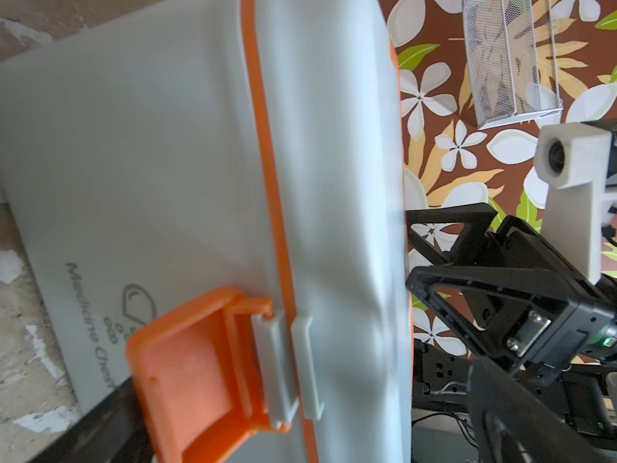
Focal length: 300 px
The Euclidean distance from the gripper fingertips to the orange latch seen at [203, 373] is 0.04m.
